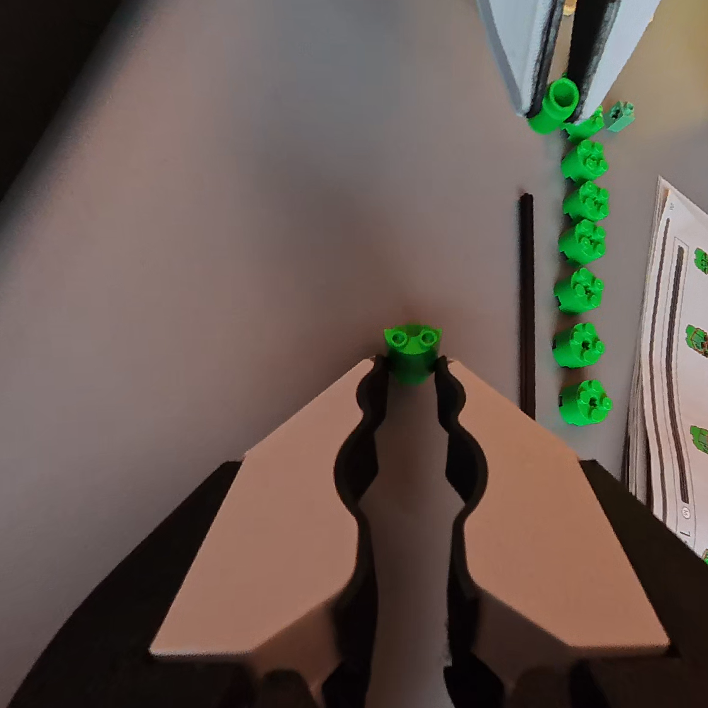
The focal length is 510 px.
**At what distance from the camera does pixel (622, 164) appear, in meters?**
It's about 0.230m away.

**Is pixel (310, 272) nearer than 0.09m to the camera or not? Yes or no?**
no

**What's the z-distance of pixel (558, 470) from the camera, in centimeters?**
Pixel (558, 470) sits about 8.6cm away.

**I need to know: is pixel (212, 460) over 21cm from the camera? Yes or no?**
no

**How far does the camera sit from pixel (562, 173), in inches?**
About 8.4in.

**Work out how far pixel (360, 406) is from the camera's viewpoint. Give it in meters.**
Approximately 0.112m.

